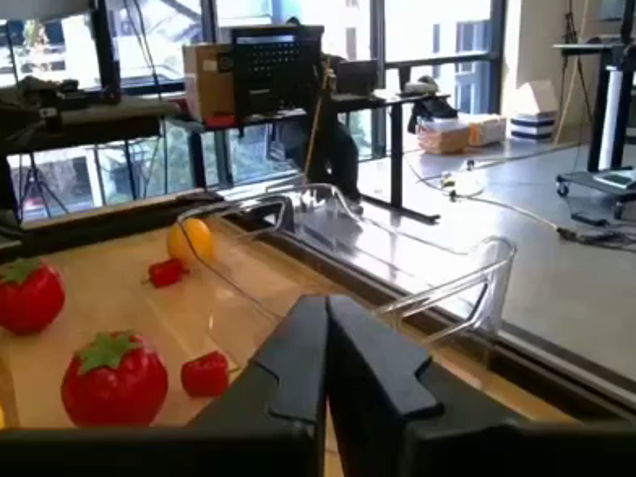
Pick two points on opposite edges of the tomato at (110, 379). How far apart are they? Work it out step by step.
Physical size ≈ 6.5 cm
Edge pixels: (64, 379), (166, 379)
Size in the image = 166 - 64 = 102 px
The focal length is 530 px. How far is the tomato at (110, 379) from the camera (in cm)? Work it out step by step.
Distance = focal length * physical size / size in the image = 530 * 6.5 / 102 = 33.8 cm
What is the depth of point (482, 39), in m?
5.298
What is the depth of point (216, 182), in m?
3.729
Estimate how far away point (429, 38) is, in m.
4.988
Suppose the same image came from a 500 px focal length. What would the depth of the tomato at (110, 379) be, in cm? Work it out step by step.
Distance = focal length * physical size / size in the image = 500 * 6.5 / 102 = 31.9 cm
